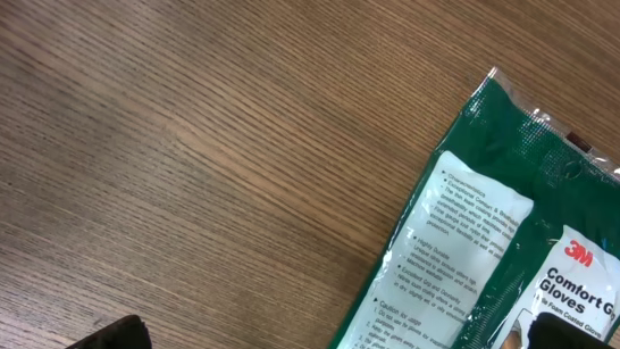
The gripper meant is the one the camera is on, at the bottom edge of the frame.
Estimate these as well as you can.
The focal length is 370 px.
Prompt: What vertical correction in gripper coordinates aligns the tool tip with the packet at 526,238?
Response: Down 2.2cm.

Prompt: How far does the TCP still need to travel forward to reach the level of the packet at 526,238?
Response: 8.4cm.

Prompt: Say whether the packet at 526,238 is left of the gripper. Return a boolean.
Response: False

